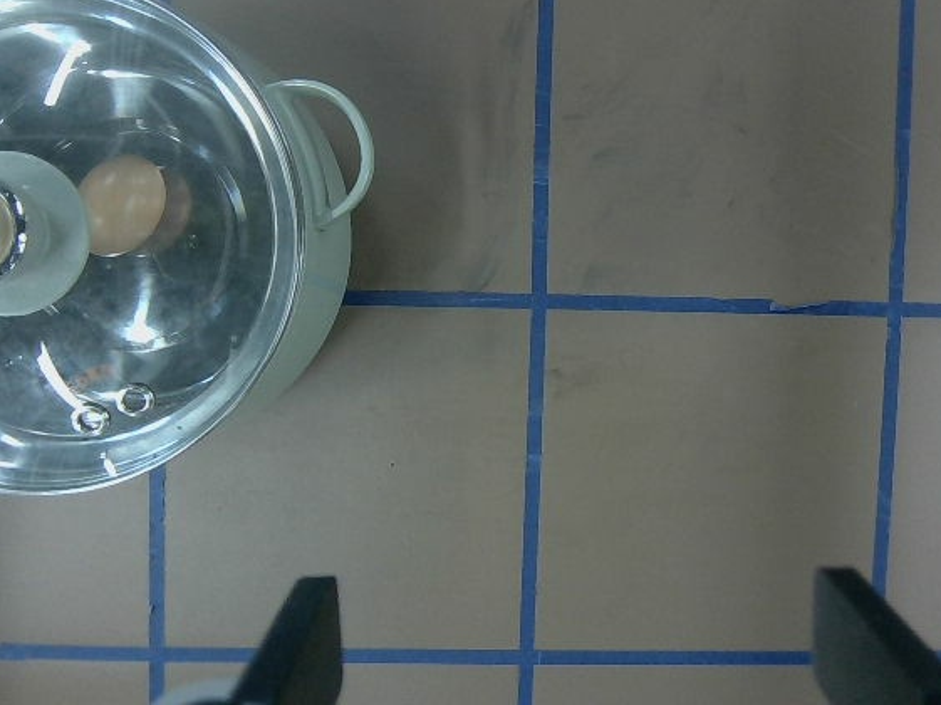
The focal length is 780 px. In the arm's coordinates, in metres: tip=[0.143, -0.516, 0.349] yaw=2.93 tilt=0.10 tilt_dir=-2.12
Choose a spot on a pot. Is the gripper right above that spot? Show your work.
Pot: at (163, 205)
Where the gripper would land: (516, 389)
Error right in the picture: about -0.194 m
Error up in the picture: about 0.114 m
Picture right, in the arm's axes = (cos(yaw), sin(yaw)) = (cos(2.93), sin(2.93)) = (-0.978, 0.210)
Picture up, in the arm's axes = (-sin(yaw), cos(yaw)) = (-0.210, -0.978)
Move = error right * picture right + error up * picture up = -0.194 * (-0.978, 0.210) + 0.114 * (-0.210, -0.978) = (0.166, -0.152) m
New position = tip + move = (0.143, -0.516) + (0.166, -0.152) = (0.309, -0.668) m
Distance to move = sqrt(0.166^2 + (-0.152)^2) = 0.225 m
Lined up (within 0.02 m)? 0.225 >= 0.02, so no
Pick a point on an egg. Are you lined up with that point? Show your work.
Egg: at (123, 192)
Where the gripper would land: (516, 389)
Error right in the picture: about -0.213 m
Error up in the picture: about 0.120 m
Picture right, in the arm's axes = (cos(yaw), sin(yaw)) = (cos(2.93), sin(2.93)) = (-0.978, 0.210)
Picture up, in the arm's axes = (-sin(yaw), cos(yaw)) = (-0.210, -0.978)
Move = error right * picture right + error up * picture up = -0.213 * (-0.978, 0.210) + 0.120 * (-0.210, -0.978) = (0.183, -0.162) m
New position = tip + move = (0.143, -0.516) + (0.183, -0.162) = (0.326, -0.678) m
Distance to move = sqrt(0.183^2 + (-0.162)^2) = 0.244 m
Lined up (within 0.02 m)? 0.244 >= 0.02, so no
